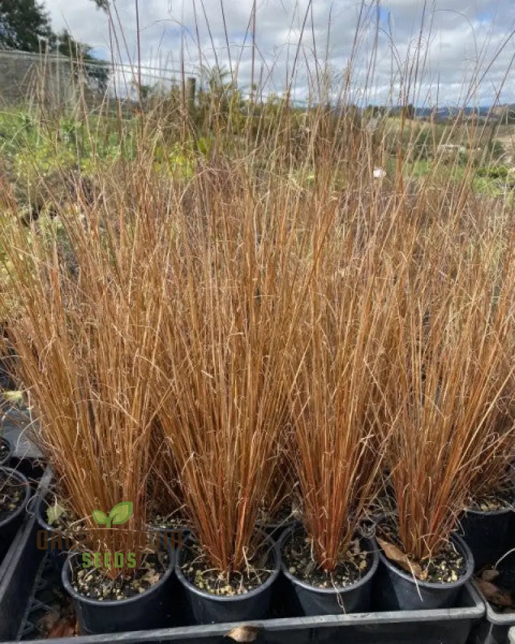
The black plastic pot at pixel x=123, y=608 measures 12 cm across.
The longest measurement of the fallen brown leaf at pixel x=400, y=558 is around 8 cm.
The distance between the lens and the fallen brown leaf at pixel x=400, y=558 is 88 cm.
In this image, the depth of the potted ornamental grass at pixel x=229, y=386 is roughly 80 cm.
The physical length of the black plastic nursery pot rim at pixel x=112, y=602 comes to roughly 13 cm.
